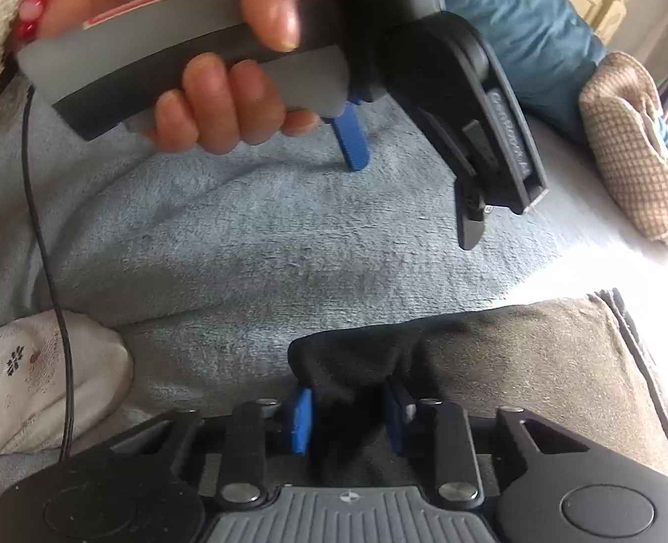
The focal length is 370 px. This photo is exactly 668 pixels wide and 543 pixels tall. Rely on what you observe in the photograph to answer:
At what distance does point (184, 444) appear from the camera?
0.230 ft

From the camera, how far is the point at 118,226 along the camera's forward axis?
0.570ft

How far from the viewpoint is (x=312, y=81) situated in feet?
0.42

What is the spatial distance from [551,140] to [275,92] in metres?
0.54

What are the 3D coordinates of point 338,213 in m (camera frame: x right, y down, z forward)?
(0.003, -0.035, 0.223)

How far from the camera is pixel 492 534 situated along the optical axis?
4.3 centimetres

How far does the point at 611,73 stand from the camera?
458 mm

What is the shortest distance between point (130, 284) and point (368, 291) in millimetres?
117

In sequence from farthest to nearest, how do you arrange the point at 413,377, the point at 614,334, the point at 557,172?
the point at 557,172
the point at 614,334
the point at 413,377

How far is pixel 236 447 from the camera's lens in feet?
0.23

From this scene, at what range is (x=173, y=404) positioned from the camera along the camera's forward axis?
130 millimetres

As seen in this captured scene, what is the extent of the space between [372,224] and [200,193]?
0.10m

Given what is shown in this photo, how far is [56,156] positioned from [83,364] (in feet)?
0.54

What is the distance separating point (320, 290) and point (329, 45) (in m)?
0.11

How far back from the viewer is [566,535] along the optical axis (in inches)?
1.50

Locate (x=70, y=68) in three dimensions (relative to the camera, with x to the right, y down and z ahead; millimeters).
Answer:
(-74, -58, 73)

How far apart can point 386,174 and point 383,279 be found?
105 millimetres

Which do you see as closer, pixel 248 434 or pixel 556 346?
pixel 248 434

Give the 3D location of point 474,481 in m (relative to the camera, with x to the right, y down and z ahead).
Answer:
(0.025, 0.038, 0.056)

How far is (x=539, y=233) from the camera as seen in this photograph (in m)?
0.28

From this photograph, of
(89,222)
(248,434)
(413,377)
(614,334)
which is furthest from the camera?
(614,334)

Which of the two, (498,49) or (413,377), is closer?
(413,377)

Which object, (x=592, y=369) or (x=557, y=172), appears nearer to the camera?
(x=592, y=369)
